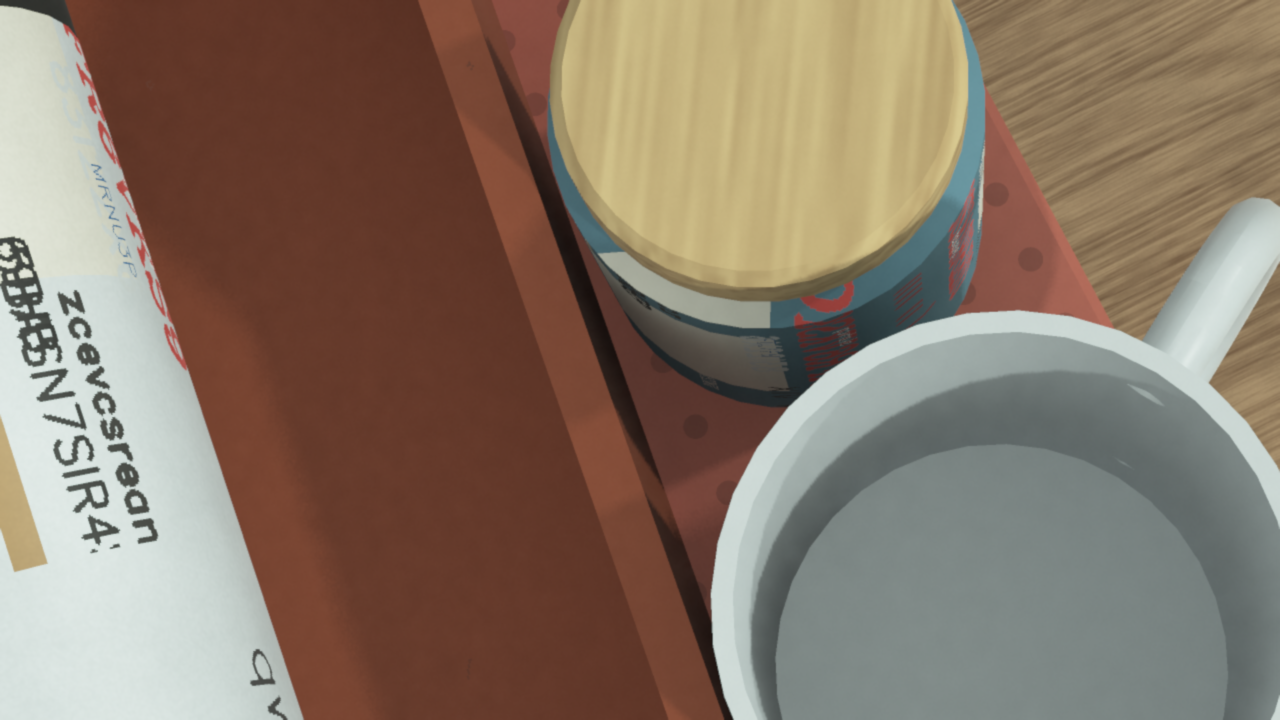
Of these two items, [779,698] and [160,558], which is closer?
[160,558]

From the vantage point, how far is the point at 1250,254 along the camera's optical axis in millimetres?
457

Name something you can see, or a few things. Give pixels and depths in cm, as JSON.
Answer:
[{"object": "mug", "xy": [1016, 522], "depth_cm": 54.1}]

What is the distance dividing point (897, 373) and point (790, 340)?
3.3cm

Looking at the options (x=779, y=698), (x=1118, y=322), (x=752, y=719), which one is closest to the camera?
(x=752, y=719)

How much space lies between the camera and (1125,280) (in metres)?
1.173

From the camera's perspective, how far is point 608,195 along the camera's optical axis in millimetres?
458

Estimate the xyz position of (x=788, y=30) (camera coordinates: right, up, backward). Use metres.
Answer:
(0.022, 0.048, -0.460)

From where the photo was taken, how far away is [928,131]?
0.455 meters

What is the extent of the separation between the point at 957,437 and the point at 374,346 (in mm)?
105

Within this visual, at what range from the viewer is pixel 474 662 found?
0.547 m

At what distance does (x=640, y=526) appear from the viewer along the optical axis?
0.475m

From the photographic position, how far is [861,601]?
54.1 centimetres

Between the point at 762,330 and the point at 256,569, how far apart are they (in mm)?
123

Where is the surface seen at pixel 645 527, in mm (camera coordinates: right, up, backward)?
(1, -25, -475)

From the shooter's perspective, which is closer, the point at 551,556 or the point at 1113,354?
the point at 1113,354

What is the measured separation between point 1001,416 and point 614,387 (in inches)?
2.50

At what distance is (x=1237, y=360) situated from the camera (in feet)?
3.818
